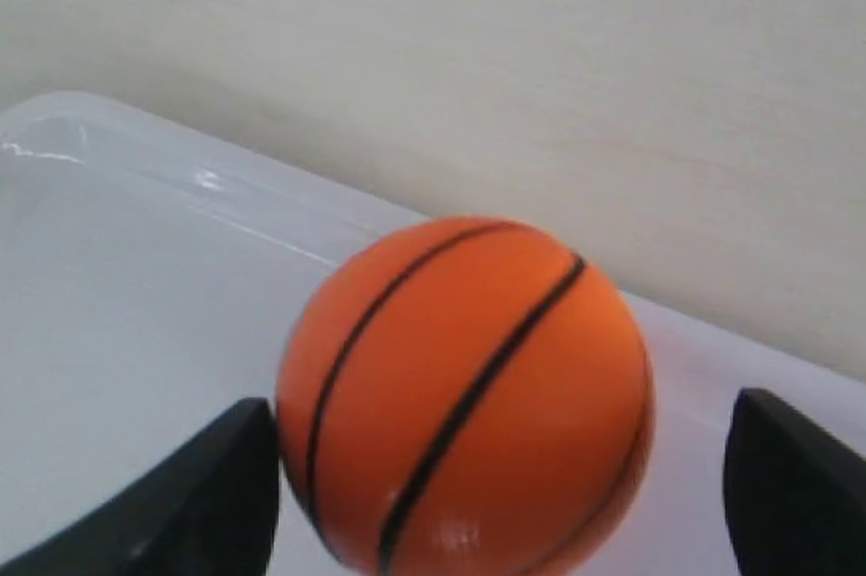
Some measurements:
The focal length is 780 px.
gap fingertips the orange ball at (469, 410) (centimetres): 3.2
